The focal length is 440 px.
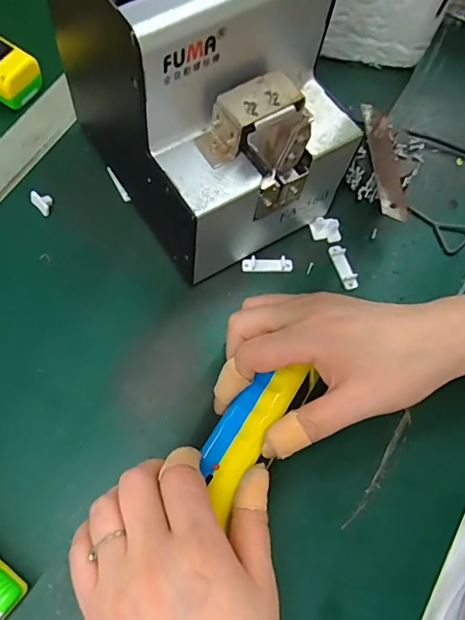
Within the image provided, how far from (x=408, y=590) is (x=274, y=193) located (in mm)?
254

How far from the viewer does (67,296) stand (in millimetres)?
314

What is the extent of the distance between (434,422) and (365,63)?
326mm

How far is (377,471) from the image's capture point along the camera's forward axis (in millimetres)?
287

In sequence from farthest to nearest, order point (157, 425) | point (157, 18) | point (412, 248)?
point (412, 248) > point (157, 425) > point (157, 18)

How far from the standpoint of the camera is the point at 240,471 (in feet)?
0.758

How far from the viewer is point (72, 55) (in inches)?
13.10

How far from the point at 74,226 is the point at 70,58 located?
4.52 inches

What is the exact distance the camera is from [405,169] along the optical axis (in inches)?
14.57

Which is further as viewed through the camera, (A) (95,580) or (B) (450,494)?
(B) (450,494)

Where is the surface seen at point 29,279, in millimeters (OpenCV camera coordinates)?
(-150, -21, 316)

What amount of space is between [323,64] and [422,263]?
218 mm

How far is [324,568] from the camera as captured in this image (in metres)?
0.258

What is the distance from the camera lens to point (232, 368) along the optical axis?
0.254 metres

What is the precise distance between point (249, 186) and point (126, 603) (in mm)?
230

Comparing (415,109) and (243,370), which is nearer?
(243,370)

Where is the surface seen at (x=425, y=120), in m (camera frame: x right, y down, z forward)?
(0.160, -0.156, 0.427)

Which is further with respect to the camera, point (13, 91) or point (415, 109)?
point (415, 109)

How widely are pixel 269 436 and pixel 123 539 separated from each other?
0.093 meters

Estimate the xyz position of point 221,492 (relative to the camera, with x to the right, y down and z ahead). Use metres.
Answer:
(-0.006, 0.098, 0.224)

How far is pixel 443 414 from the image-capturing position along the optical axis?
30.4 centimetres

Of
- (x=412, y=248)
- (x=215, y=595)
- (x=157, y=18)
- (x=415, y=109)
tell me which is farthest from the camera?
(x=415, y=109)

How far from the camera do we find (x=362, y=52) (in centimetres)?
44.1
